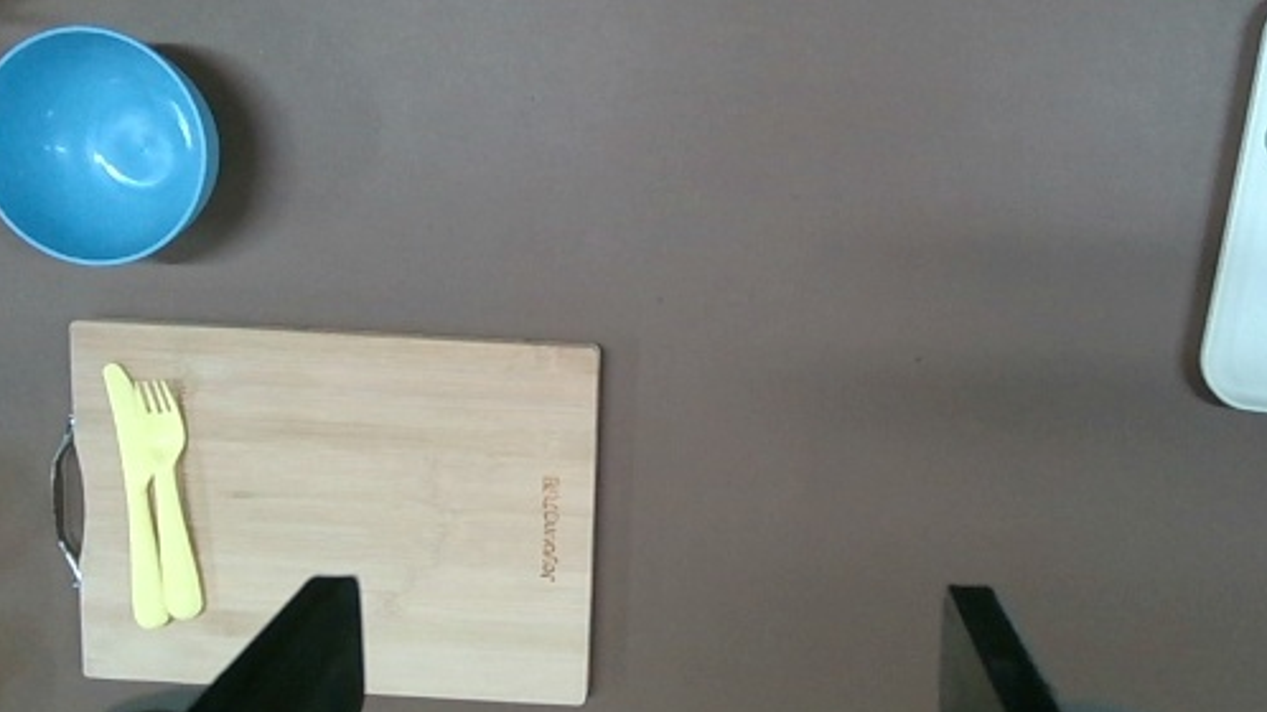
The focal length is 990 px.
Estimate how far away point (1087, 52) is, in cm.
60.2
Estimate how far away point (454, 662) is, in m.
0.638
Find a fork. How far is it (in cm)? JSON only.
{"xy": [161, 415], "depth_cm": 61.3}
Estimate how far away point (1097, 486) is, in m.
0.635
